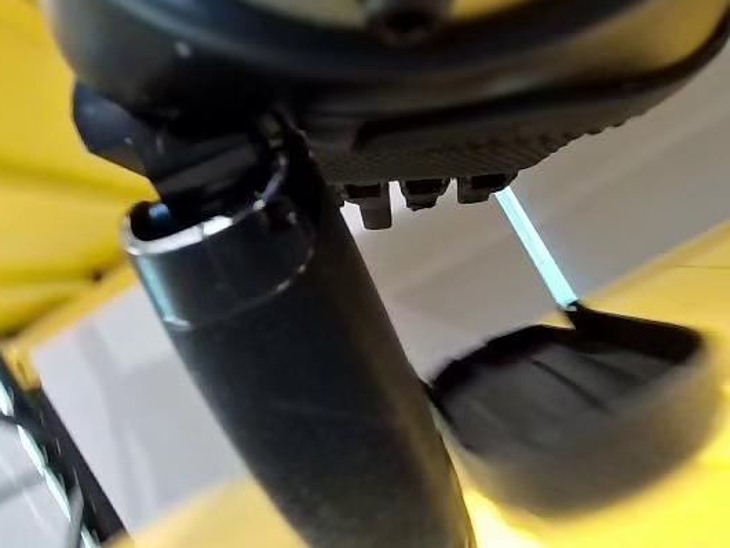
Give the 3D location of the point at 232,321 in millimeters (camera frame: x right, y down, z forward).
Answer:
(-19, 7, 61)

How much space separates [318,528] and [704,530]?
13.3 cm

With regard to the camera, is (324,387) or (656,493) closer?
(324,387)

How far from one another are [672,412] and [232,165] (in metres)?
0.179

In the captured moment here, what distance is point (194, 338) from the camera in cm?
6.1

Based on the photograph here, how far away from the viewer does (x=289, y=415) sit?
0.066m

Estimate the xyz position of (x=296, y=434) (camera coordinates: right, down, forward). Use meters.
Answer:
(-0.011, 0.026, 0.067)

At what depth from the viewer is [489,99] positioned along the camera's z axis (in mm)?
52

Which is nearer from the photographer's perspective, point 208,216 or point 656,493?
point 208,216

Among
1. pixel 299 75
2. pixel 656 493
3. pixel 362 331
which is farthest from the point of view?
pixel 656 493

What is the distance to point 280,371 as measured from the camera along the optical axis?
2.51 inches

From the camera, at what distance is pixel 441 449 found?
9.0 centimetres

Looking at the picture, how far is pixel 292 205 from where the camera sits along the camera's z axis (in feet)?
0.200

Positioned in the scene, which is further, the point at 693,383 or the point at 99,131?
the point at 693,383

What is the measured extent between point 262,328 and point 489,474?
0.486 ft

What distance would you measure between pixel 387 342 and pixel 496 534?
0.128 m

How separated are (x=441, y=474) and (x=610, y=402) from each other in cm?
13.8

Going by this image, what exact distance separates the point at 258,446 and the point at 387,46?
60mm

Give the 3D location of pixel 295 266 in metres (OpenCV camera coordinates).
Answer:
(-0.010, -0.001, 0.062)

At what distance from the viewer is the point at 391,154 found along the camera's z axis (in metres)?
0.065

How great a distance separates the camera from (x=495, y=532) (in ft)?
0.516

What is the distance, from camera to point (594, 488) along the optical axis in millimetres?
148

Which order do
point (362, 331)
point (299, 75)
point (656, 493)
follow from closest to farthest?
point (299, 75), point (362, 331), point (656, 493)
